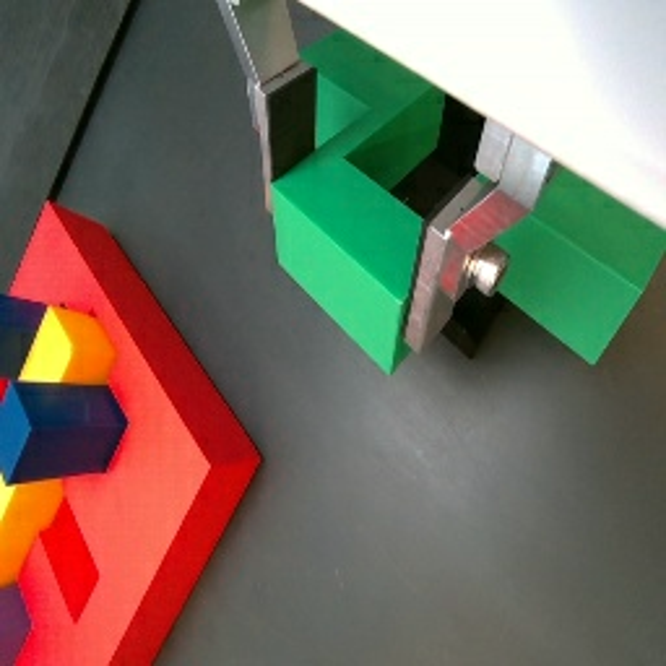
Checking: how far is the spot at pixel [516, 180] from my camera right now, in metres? Roughly 0.100 m from the viewpoint.
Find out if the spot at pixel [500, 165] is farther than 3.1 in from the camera Yes
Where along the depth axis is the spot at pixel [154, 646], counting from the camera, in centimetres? I'd say 28.3 cm.
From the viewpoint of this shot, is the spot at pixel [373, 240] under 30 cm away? Yes
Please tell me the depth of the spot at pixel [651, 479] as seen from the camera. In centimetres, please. Roughly 18.0 cm from the viewpoint.
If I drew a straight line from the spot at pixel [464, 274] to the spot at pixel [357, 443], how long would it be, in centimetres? About 14.3 cm apart.
